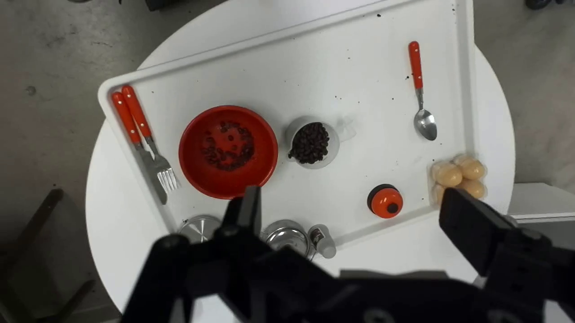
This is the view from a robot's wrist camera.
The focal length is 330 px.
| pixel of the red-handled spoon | column 418, row 85 |
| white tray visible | 1 |
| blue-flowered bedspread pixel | not in the image |
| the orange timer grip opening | 69 millimetres |
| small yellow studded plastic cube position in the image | can't see any small yellow studded plastic cube |
